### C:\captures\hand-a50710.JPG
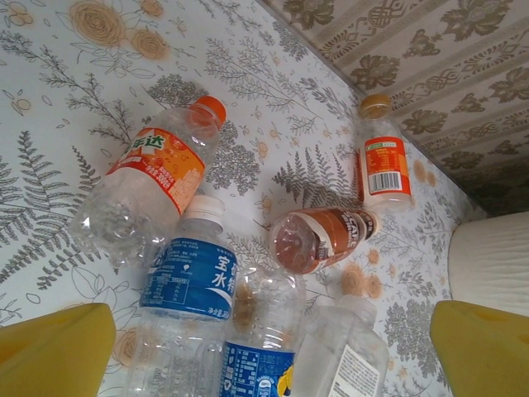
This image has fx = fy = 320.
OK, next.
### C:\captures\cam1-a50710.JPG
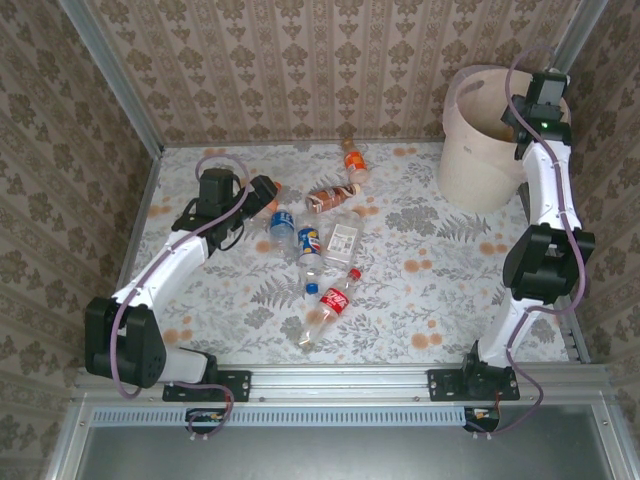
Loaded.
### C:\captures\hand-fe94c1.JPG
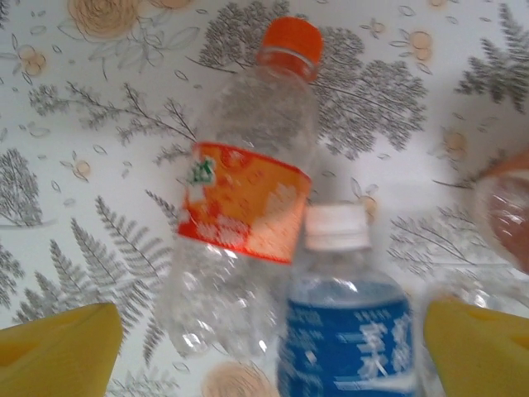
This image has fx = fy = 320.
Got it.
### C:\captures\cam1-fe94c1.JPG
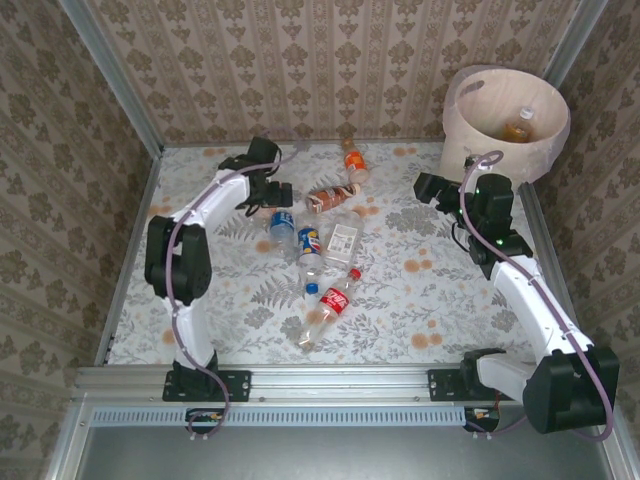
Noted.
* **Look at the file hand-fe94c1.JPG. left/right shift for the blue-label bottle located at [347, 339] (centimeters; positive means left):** -3.0
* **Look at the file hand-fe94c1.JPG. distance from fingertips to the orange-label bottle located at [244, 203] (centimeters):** 5.0
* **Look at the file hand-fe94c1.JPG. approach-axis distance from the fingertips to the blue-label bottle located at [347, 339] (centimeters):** 2.0
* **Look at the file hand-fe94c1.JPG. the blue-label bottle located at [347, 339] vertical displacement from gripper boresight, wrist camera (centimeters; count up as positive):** -3.2
